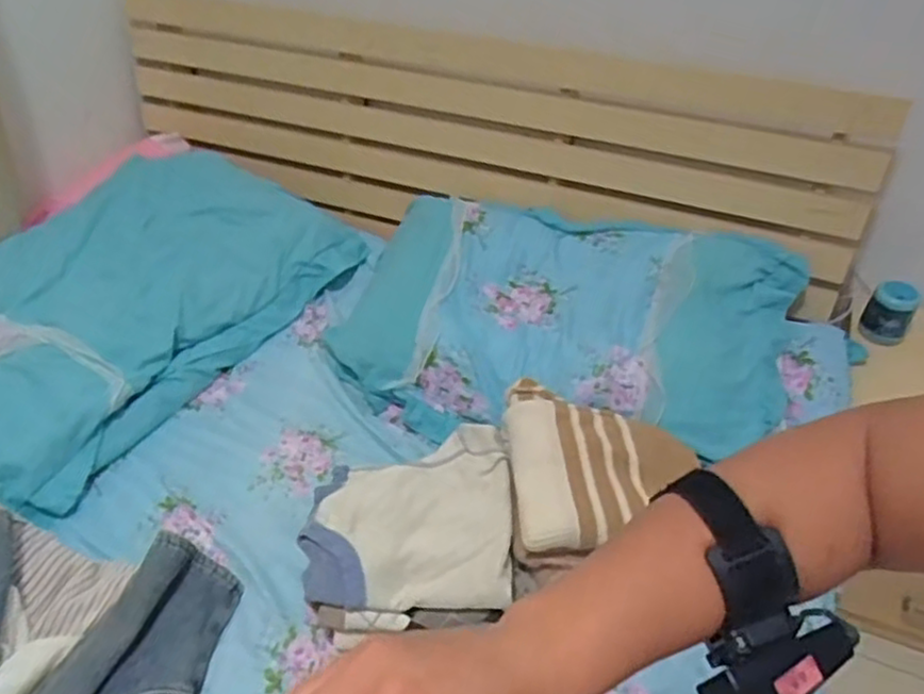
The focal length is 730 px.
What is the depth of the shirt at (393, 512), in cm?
89.7
